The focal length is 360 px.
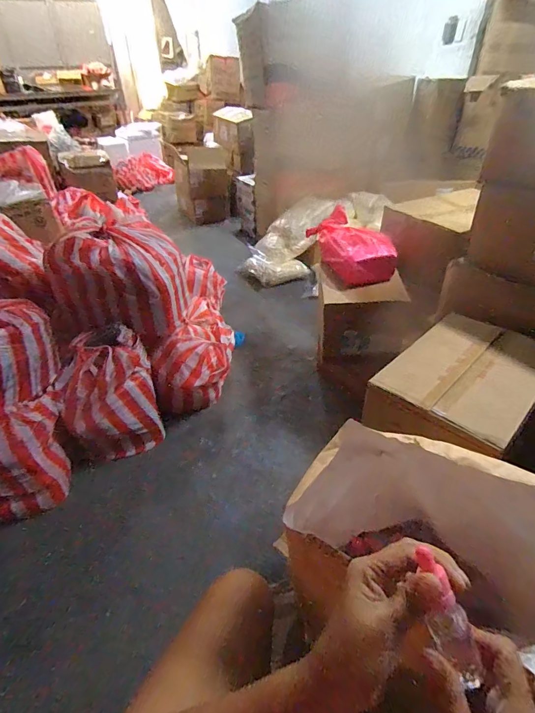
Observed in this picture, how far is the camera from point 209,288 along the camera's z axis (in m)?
1.69

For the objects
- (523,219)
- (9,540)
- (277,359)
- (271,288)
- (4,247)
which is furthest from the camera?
(271,288)

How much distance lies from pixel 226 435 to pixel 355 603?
3.792 feet

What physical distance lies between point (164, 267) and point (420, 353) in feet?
2.80

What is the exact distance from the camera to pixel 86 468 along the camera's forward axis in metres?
1.22

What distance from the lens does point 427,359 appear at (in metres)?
0.82

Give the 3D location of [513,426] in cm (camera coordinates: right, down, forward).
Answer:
(45.9, 13.0, 67.8)

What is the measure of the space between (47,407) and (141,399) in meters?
0.29

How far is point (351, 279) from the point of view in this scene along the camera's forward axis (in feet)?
4.12

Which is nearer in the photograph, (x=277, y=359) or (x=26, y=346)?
(x=26, y=346)

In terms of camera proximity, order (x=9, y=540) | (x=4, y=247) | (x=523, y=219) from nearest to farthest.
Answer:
(x=523, y=219)
(x=9, y=540)
(x=4, y=247)

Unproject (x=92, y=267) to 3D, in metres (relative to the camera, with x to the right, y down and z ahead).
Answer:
(-0.557, -0.283, 1.153)

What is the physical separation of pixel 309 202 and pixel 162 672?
245.5cm

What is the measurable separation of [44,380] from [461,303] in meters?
1.34

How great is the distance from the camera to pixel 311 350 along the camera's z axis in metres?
1.80

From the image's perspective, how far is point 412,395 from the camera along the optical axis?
2.435 feet

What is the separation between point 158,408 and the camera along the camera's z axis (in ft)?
4.51

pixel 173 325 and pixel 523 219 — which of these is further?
pixel 173 325

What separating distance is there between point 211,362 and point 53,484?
0.65 metres

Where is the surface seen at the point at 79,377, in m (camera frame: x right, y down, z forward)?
(-0.620, 0.069, 1.197)

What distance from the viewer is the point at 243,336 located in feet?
6.22

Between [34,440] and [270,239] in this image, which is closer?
[34,440]

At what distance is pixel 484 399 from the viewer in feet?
2.41
